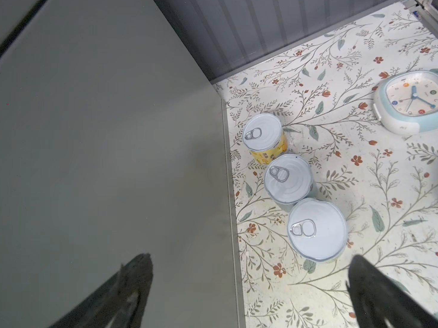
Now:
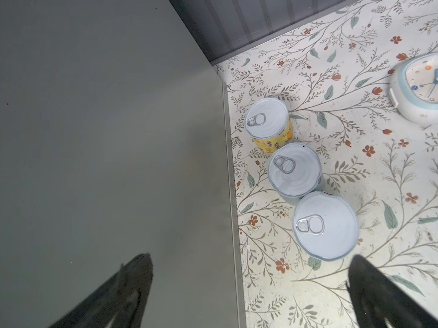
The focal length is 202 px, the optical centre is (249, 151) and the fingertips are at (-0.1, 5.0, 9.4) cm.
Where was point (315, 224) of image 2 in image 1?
[308, 227]
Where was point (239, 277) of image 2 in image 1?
[238, 283]
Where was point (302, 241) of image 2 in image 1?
[296, 245]
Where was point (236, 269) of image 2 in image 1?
[235, 275]
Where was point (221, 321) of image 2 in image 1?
[221, 324]
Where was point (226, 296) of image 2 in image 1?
[227, 300]
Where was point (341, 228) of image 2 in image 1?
[331, 231]
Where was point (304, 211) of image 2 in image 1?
[297, 216]
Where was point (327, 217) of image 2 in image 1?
[318, 221]
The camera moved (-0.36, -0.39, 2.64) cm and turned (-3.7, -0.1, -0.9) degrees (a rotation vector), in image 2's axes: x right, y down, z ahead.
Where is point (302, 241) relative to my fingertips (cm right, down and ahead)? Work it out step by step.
In image 1: (296, 245)
Lens distortion: small, but non-square pixels can throw off triangulation
Depth ≈ 24.1 cm
Right of the camera ≈ 6.3 cm
Down from the camera ≈ 10.2 cm
From the fingertips = (right, down, depth) - fingertips = (6.3, 10.2, 24.1) - (-0.1, 5.0, 9.4) = (6.4, 5.2, 14.7) cm
Between the fingers? no
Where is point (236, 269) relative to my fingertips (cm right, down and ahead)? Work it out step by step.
In image 1: (235, 275)
Lens distortion: small
Corrected for the turn = (235, 275) rotated by (3.7, 0.1, 0.9) degrees = (234, 257)
Disparity in y = 257 - 269 = -12 px
Pixels from centre = 257 - 151 = 106 px
Depth = (focal length · move down - pixels from centre · move ahead) / disparity = (202 · (-0.39) - 106 · 2.64) / (-12) = (-78.78 - 279.84) / (-12) = -358.62 / (-12) = 29.9 cm
Right of the camera ≈ -2.0 cm
Down from the camera ≈ 16.4 cm
From the fingertips = (right, down, depth) - fingertips = (-2.0, 16.4, 29.9) - (-0.1, 5.0, 9.4) = (-1.9, 11.4, 20.5) cm
Between the fingers? no
